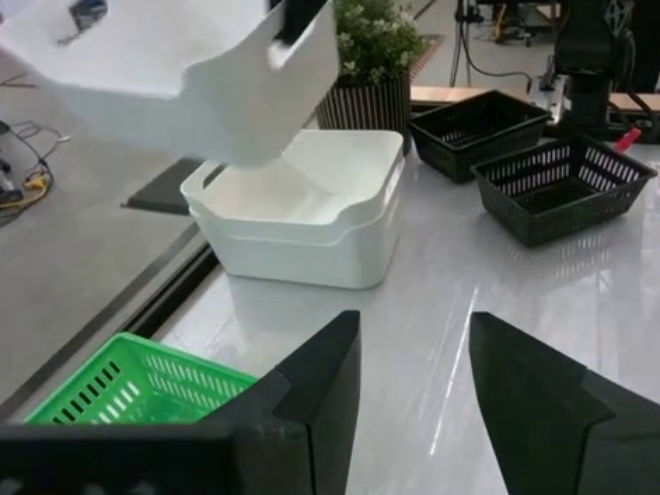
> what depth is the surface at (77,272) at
203.8 cm
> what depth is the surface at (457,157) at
51.7 cm
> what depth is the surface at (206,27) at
39.9 cm
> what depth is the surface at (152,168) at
270.2 cm
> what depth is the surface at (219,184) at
47.5 cm
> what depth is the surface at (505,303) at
39.4 cm
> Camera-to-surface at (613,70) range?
52.4 cm
